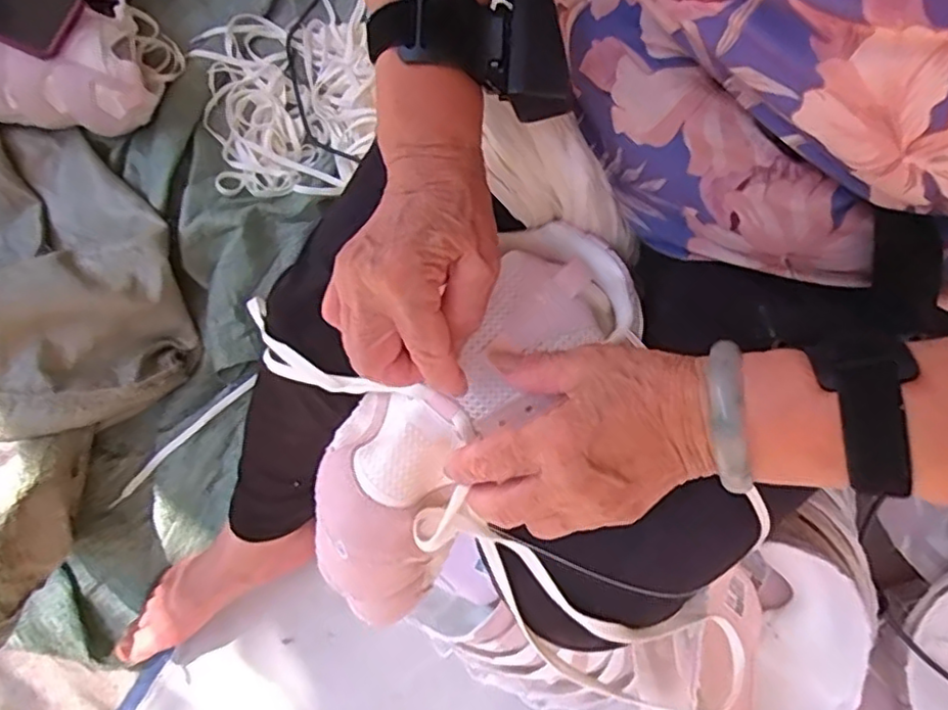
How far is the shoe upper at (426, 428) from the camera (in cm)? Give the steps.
Opposite edges: (604, 245), (327, 583)
True span ≈ 25.1 cm
Span in the image = √((604 − 327)² + (583 − 245)²) = 437 px
Focal length ≈ 650 px
Depth = focal length × true span ÷ span in the image = 650 × 25.1 ÷ 437 = 37.3 cm
